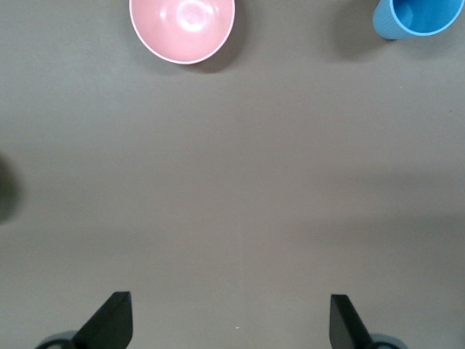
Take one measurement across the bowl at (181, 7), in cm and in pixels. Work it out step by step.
Actual size ≈ 13.4 cm
Edges: (131, 15), (234, 15)
Size in the image = 234 − 131 = 103 px
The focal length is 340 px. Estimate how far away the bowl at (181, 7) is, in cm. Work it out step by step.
Distance from the camera = focal length × actual size / size in the image = 340 × 13.4 / 103 = 44.2 cm
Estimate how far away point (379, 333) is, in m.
0.577
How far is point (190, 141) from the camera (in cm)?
51.7
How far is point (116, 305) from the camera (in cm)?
13.4
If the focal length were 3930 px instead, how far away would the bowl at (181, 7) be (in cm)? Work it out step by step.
Distance from the camera = focal length × actual size / size in the image = 3930 × 13.4 / 103 = 511.3 cm
